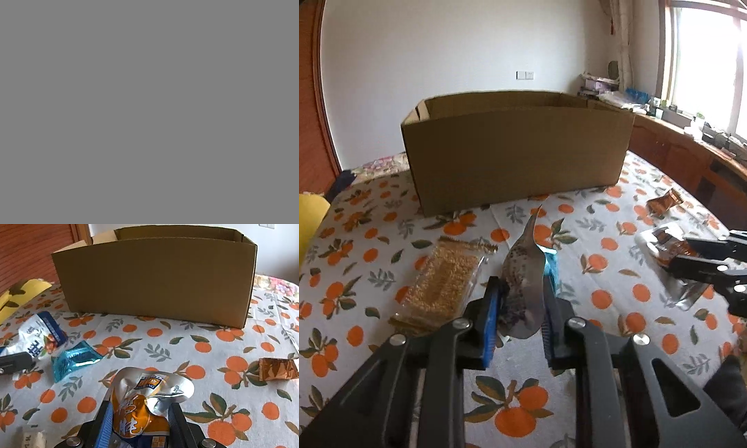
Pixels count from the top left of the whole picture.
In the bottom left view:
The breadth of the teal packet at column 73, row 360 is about 1.0 in.
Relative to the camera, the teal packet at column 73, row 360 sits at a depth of 8.2 in.
